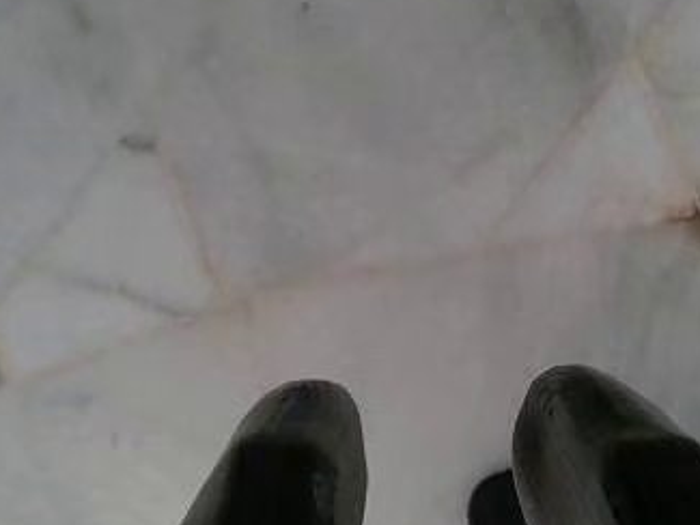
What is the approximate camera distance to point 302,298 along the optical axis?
709mm

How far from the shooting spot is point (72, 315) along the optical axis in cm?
74.2

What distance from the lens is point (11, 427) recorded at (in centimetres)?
73.3

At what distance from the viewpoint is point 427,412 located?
0.672 meters

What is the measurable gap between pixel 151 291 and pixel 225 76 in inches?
7.61

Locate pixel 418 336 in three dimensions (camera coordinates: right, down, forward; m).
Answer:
(0.055, 0.060, 0.686)

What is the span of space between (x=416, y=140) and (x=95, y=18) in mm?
313

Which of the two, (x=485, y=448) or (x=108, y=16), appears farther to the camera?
(x=108, y=16)

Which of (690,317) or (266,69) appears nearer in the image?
(690,317)

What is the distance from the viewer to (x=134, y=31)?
2.582 feet

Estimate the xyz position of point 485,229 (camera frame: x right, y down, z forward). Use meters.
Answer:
(0.108, -0.025, 0.695)

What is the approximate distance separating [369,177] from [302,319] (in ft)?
0.420

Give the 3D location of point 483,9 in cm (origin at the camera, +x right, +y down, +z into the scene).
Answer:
(11.1, -20.6, 73.4)

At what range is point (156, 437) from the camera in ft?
2.325

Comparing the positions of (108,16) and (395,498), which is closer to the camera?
(395,498)

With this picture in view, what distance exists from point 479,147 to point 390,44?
0.117m

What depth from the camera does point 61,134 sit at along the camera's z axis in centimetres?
78.0

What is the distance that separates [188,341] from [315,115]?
0.215m

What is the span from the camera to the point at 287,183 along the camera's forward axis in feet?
2.399

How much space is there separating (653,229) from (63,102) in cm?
51.2

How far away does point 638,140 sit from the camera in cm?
69.0
